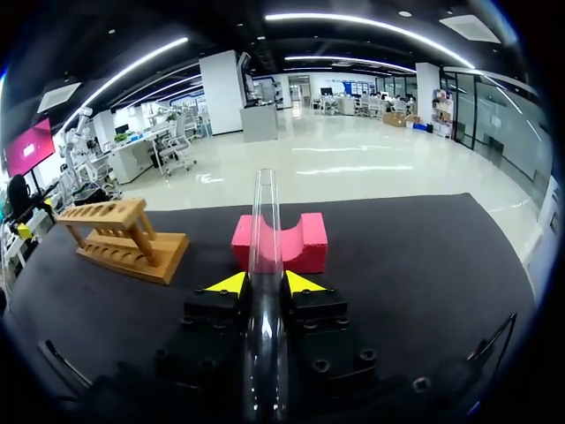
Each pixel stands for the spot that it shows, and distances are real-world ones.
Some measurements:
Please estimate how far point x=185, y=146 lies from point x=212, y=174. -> about 2.7 feet
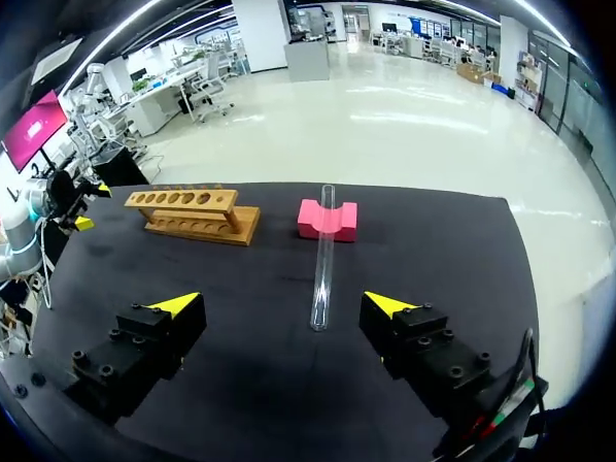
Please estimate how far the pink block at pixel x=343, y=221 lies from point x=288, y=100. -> about 9.8 feet
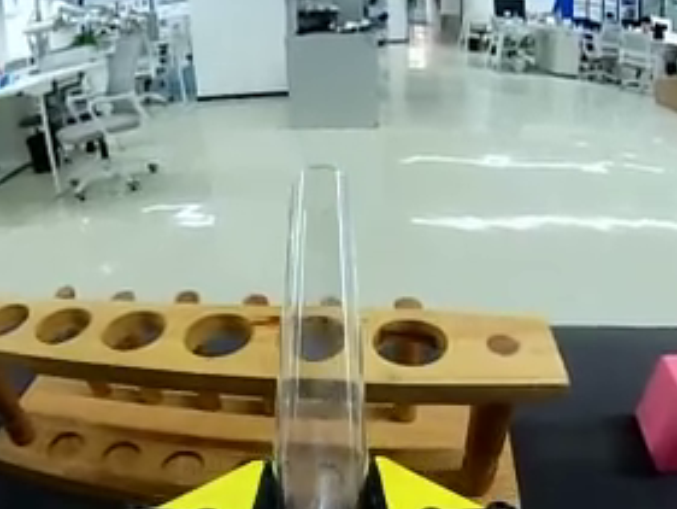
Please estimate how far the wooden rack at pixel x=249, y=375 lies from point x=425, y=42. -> about 20.3 feet
